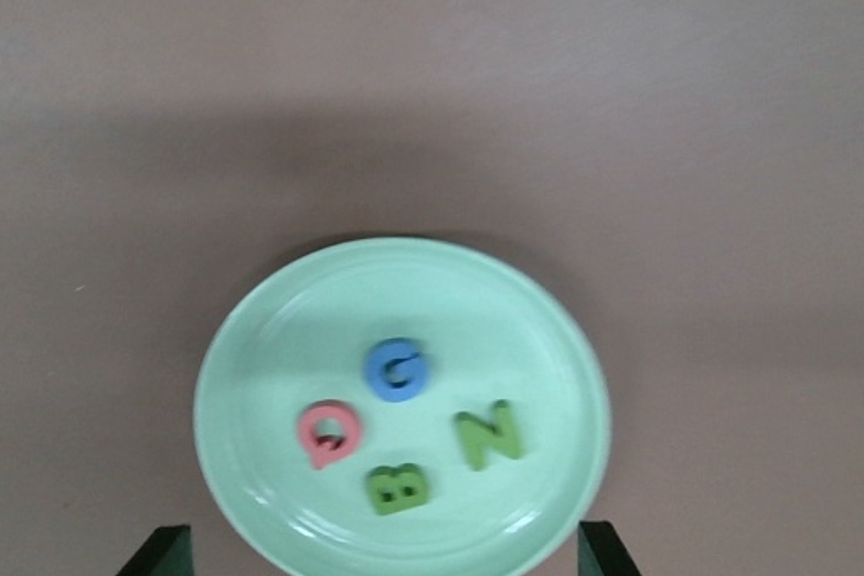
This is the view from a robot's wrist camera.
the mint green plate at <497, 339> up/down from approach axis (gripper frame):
2.0 cm up
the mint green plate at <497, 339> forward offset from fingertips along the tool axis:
15.9 cm
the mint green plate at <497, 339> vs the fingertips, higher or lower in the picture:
higher
